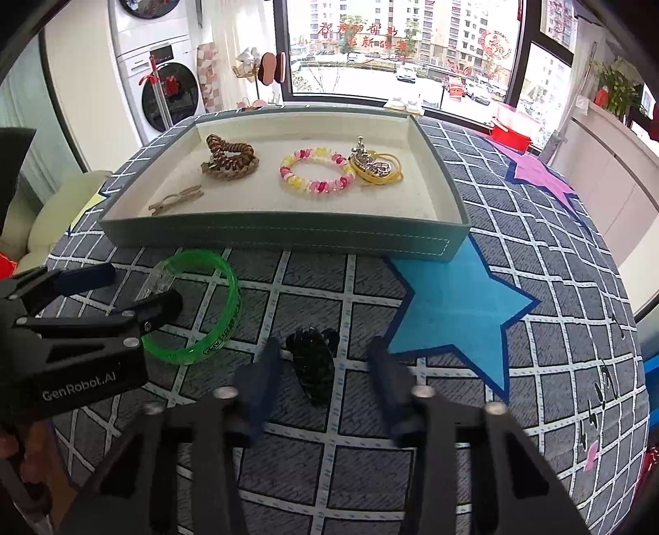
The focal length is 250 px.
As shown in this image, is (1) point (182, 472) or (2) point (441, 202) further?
(2) point (441, 202)

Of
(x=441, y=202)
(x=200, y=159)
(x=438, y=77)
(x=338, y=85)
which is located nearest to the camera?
(x=441, y=202)

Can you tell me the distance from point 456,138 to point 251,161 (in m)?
0.289

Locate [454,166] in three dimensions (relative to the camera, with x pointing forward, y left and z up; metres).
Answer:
(0.238, -0.149, 0.129)

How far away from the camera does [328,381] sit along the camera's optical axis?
0.353 ft

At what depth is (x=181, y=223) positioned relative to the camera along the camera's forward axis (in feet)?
0.482

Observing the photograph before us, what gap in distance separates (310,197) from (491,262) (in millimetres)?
150

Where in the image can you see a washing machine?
(165, 78)

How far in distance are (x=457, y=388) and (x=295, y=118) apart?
31.3 cm

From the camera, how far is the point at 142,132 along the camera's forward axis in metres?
0.956

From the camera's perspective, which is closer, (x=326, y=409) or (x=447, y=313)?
(x=326, y=409)

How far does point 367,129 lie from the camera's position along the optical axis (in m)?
0.260

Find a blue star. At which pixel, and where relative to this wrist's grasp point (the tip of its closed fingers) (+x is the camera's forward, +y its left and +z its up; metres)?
[453,305], offset (0.011, -0.079, 0.022)

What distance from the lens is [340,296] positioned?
14.6cm

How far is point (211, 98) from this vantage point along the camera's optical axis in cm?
133.1

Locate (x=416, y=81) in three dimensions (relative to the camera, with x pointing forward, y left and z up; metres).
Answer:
(1.323, -0.685, 1.453)

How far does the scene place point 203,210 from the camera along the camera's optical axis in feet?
0.625

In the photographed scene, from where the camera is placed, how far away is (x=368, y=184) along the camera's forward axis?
20.3 cm

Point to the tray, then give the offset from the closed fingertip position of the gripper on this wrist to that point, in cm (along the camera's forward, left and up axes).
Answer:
(288,239), offset (2.6, 2.2, 6.2)

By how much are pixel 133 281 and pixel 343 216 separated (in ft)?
0.527
